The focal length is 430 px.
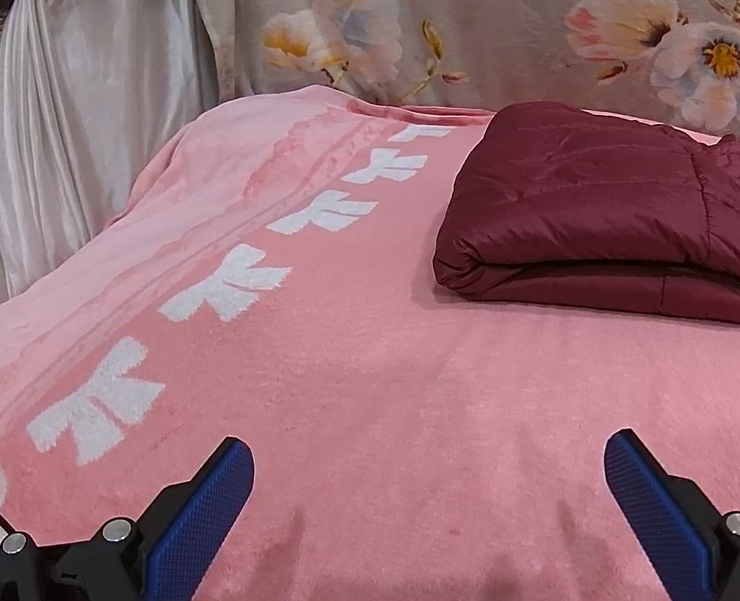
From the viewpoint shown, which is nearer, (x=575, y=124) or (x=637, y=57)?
(x=575, y=124)

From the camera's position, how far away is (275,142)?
1.978 ft

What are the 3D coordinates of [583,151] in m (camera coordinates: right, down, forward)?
(0.151, -0.109, 0.269)

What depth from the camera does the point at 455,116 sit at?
0.679 meters

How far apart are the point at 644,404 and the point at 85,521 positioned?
0.929ft

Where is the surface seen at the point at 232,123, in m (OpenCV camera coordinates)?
(-0.239, -0.297, 0.659)

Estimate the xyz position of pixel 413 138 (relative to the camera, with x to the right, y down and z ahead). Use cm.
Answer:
(6.2, -24.8, 62.3)

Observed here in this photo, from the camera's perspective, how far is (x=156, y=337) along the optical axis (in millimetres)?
295

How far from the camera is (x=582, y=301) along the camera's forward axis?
23.8 centimetres

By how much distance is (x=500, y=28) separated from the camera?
54.3cm

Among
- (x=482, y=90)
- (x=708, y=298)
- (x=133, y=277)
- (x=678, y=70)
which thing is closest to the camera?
(x=708, y=298)

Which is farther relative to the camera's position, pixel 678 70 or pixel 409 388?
pixel 678 70

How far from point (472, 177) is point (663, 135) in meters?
0.174

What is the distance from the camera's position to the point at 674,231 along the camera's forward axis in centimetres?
19.4

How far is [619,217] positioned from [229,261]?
1.062 ft

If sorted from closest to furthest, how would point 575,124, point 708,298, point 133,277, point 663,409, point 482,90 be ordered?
point 663,409
point 708,298
point 575,124
point 133,277
point 482,90

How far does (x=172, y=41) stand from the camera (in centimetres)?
61.9

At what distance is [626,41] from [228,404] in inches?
26.78

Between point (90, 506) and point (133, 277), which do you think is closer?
point (90, 506)

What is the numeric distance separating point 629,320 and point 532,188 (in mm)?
103

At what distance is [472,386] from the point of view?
0.680 feet

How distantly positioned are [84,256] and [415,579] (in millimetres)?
563

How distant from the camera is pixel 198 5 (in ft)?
1.937
